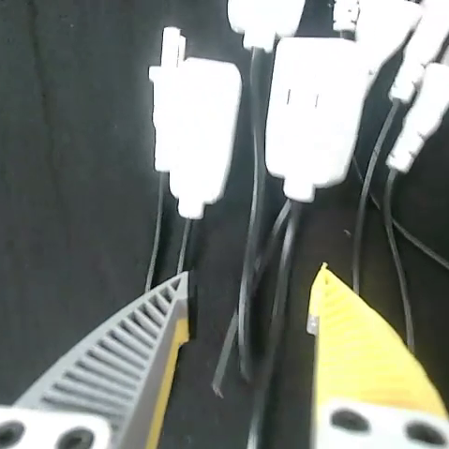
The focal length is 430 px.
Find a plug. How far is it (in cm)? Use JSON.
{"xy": [321, 74], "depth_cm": 15.0}
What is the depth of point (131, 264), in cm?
18.2
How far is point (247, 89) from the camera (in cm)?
17.4
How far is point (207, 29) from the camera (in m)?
0.174
